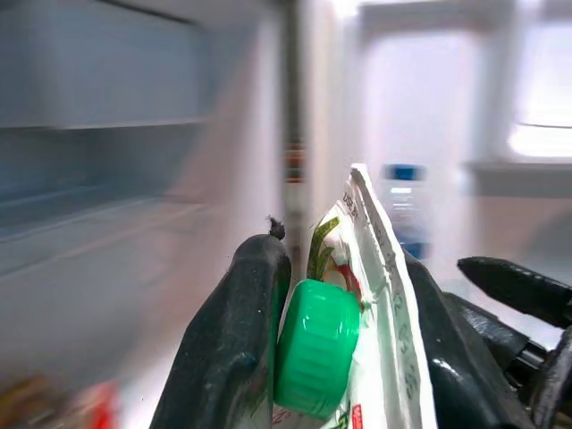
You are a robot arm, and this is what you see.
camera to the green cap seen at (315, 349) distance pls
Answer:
About 7.2 cm from the camera.
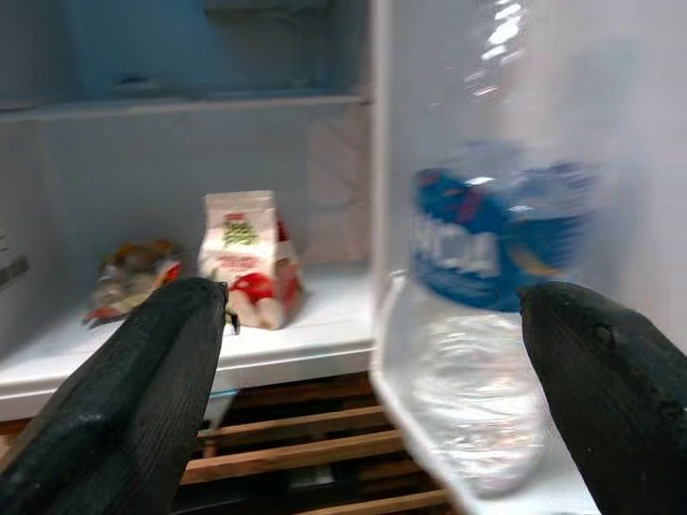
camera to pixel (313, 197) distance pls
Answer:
About 52.6 cm from the camera.
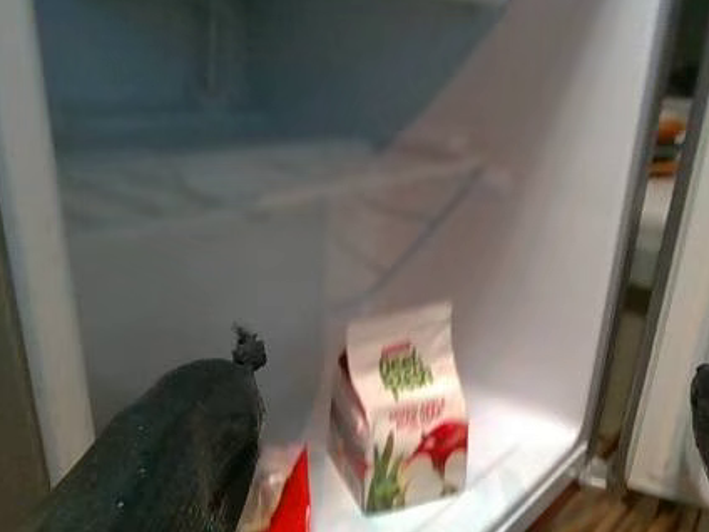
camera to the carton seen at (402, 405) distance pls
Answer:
About 38.0 cm from the camera.
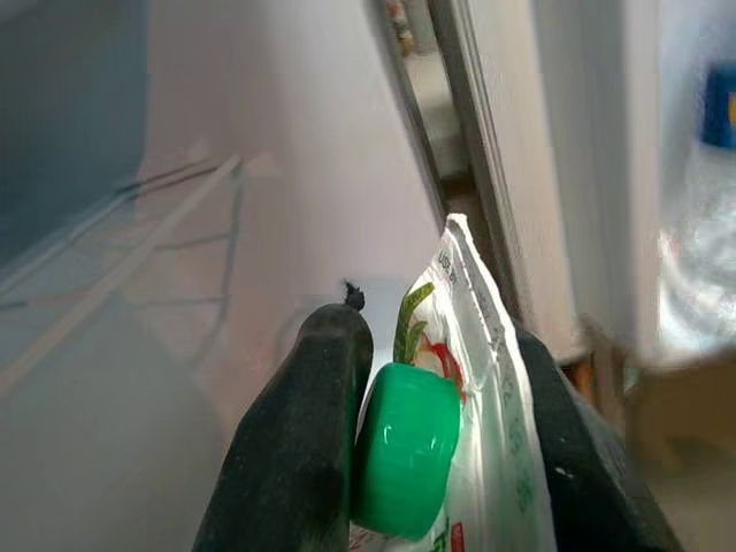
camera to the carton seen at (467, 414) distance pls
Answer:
About 7.9 cm from the camera.
